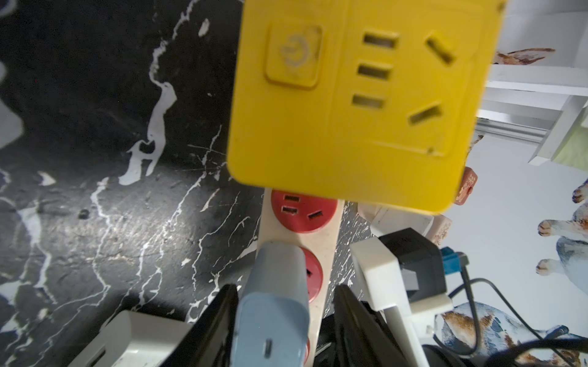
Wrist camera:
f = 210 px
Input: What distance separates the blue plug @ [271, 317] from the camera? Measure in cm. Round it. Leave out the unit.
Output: 7
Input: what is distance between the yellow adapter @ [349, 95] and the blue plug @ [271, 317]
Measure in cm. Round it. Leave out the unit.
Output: 7
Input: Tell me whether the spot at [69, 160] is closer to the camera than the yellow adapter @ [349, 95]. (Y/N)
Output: N
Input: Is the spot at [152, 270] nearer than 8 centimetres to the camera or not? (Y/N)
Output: N
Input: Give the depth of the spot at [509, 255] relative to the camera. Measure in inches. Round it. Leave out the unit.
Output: 24
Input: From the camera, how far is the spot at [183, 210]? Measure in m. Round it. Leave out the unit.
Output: 0.13
